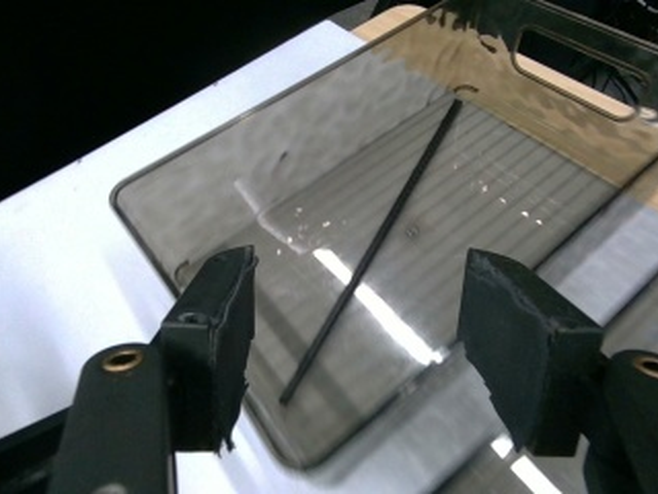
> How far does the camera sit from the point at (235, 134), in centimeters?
The point at (235, 134) sits about 23.6 cm away.
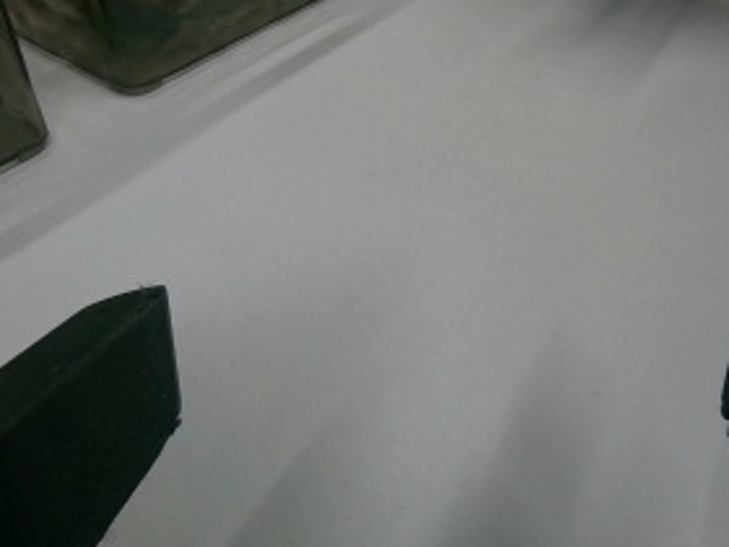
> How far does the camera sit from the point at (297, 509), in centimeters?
The point at (297, 509) sits about 12.3 cm away.
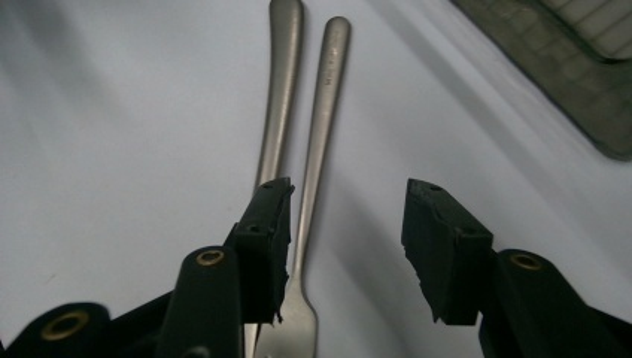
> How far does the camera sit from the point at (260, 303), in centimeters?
The point at (260, 303) sits about 7.4 cm away.
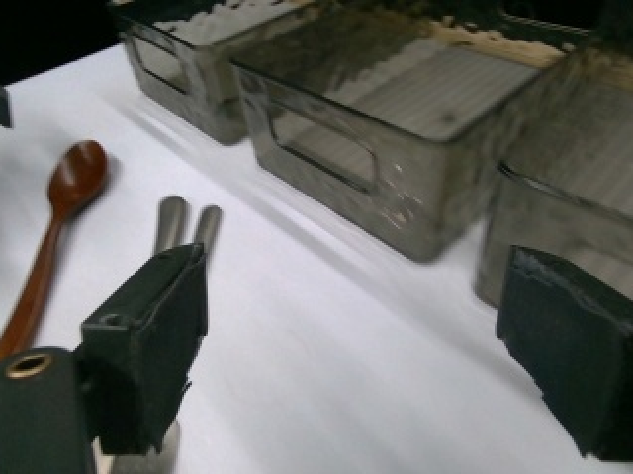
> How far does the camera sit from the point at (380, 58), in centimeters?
The point at (380, 58) sits about 36.1 cm away.
